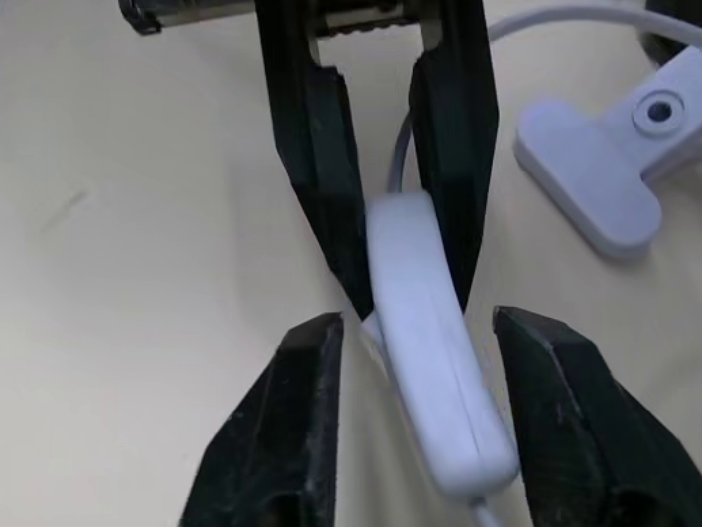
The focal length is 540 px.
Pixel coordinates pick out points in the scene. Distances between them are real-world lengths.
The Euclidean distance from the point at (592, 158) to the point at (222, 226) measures 141 mm.
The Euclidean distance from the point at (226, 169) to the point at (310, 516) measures 161 mm.
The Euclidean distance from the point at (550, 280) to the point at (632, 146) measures 60 mm.
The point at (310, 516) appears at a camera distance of 62 mm.
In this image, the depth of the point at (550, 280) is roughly 197 mm.
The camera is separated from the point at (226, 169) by 203 mm.
